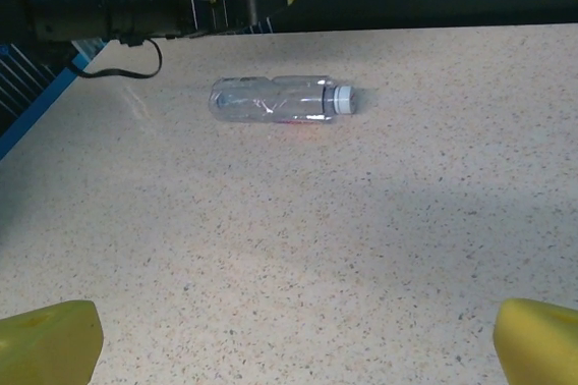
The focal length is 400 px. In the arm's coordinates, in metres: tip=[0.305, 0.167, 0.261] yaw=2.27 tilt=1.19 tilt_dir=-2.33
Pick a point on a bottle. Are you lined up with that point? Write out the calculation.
Bottle: pixel (274, 101)
Spot straight below the gripper: below the image
Error right in the image ≈ -0.080 m
Error up in the image ≈ 0.339 m
Image right, in the arm's axes = (cos(yaw), sin(yaw)) = (cos(2.27), sin(2.27)) = (-0.644, 0.765)
Image up, in the arm's axes = (-sin(yaw), cos(yaw)) = (-0.765, -0.644)
Move = error right × image right + error up × image up = -0.080 × (-0.644, 0.765) + 0.339 × (-0.765, -0.644) = (-0.208, -0.280) m
Goal = tip + move = (0.305, 0.167) + (-0.208, -0.280) = (0.097, -0.113) m
Length of the move = √((-0.208)² + (-0.280)²) = 0.349 m
Lined up (within 0.02 m)? 0.349 ≥ 0.02, so no
